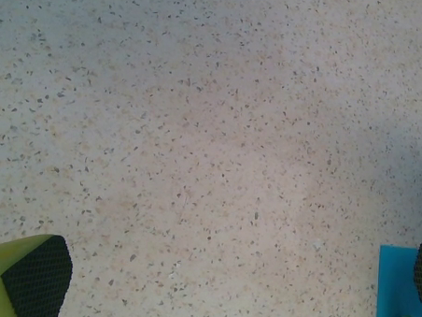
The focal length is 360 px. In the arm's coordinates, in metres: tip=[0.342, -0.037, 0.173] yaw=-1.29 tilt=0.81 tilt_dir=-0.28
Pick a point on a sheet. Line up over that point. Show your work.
Sheet: at (396, 294)
Going straight down, the gripper lands at: (120, 213)
Offset right in the picture ≈ 0.252 m
Offset up in the picture ≈ -0.080 m
Picture right, in the arm's axes = (cos(yaw), sin(yaw)) = (cos(-1.29), sin(-1.29)) = (0.277, -0.961)
Picture up, in the arm's axes = (-sin(yaw), cos(yaw)) = (0.961, 0.277)
Move = offset right × picture right + offset up × picture up = 0.252 × (0.277, -0.961) + (-0.080) × (0.961, 0.277) = (-0.007, -0.264) m
Target = tip + move = (0.342, -0.037) + (-0.007, -0.264) = (0.335, -0.301) m
Length of the move = √((-0.007)² + (-0.264)²) = 0.264 m
Lined up before moving (within 0.02 m)? 0.264 ≥ 0.02, so no
